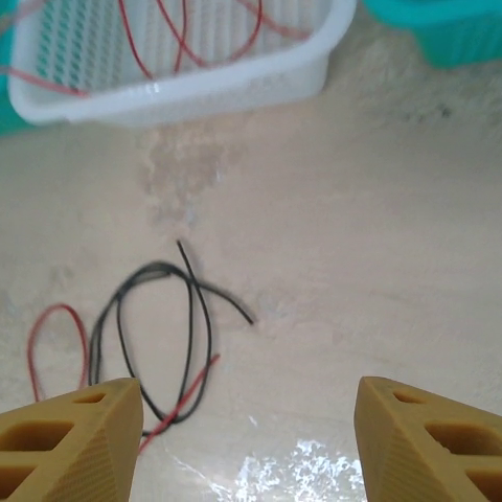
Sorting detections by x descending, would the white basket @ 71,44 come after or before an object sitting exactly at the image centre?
after
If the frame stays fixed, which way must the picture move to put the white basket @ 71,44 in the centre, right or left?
right
